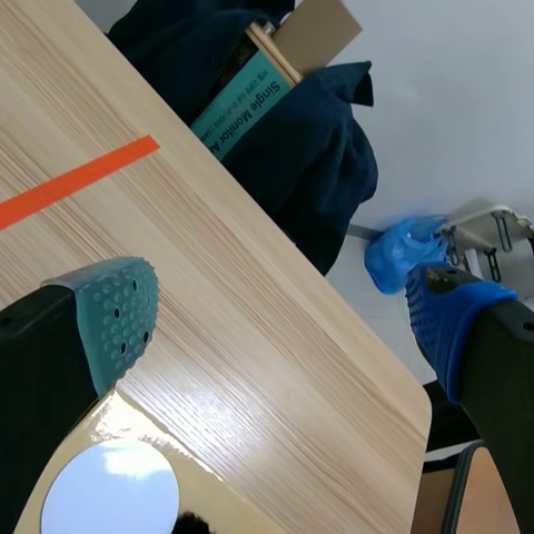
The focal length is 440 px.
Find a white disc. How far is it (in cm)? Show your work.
Position in the image: (119, 486)
Opposite edges: (51, 486), (177, 486)
Size in pixels = 177 − 51 = 126 px
True size ≈ 6.7 cm
Depth = focal length × true size ÷ size in pixels = 440 × 6.7 ÷ 126 = 23.4 cm
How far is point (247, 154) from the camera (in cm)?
59.0
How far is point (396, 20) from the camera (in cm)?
105.2
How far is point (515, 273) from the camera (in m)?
2.411
